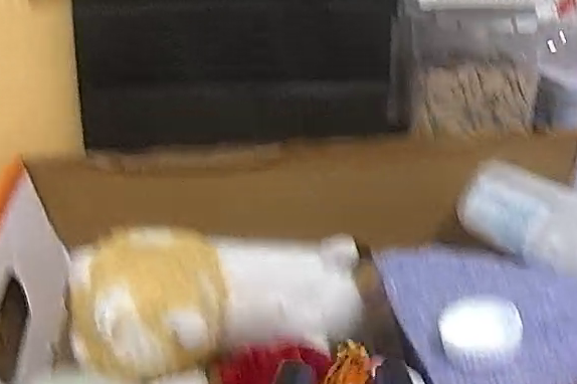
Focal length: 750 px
1. Suppose someone mistakenly exchanged the positions of the white cap at <478, 329> and the plush toy. Would the plush toy end up on the right or left of the white cap at <478, 329> from this camera's view?
right
2. Would pulling the white cap at <478, 329> to the right bring it closer to the centre of the photo?
no
3. Is the bottle at <539, 214> closer to the image's right edge than to its left edge?
yes
4. Say the plush toy is blown rightward. Does it drift toward the middle or the edge of the image?
the middle
